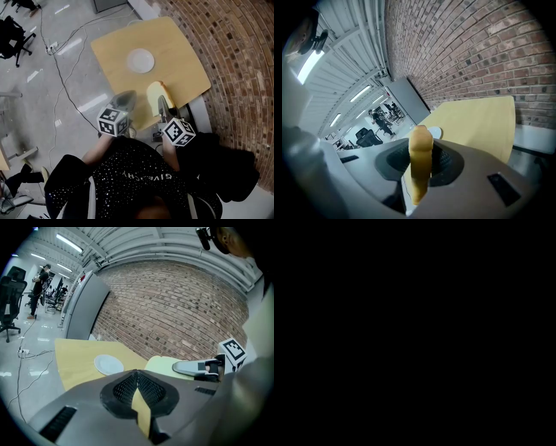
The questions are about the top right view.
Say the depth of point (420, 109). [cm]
174

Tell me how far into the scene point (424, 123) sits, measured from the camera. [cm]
57

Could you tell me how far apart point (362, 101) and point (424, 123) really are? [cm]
508

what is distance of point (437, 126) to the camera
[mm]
386

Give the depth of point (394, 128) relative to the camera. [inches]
156

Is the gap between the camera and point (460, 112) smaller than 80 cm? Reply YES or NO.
YES

